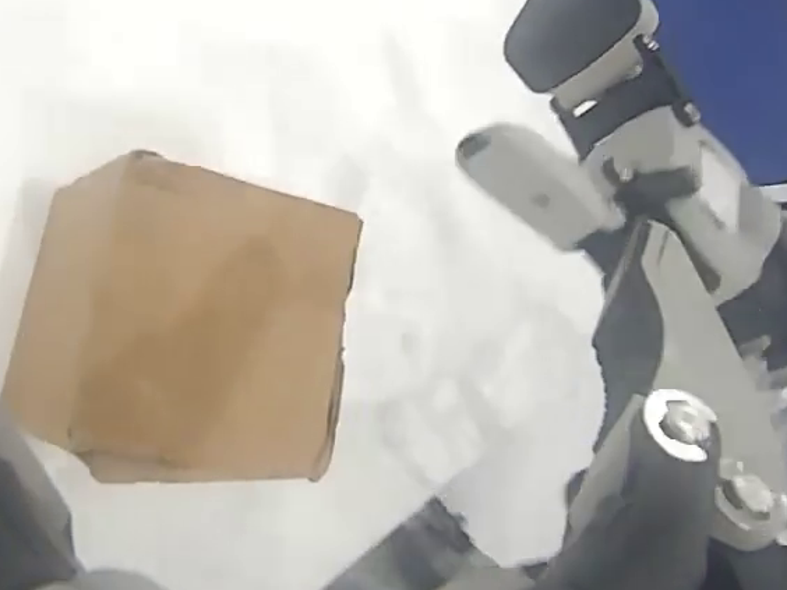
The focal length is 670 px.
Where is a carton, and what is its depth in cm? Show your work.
Pixel: (189, 321)
Edges: (153, 481), (221, 174)
Size in pixels = sqrt((221 - 153)**2 + (481 - 174)**2) = 314 px
Physical size ~ 8.4 cm
Distance = focal length * physical size / size in pixels = 670 * 8.4 / 314 = 17.9 cm
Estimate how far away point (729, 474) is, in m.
0.082
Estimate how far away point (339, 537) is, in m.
0.297
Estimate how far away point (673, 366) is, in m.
0.094
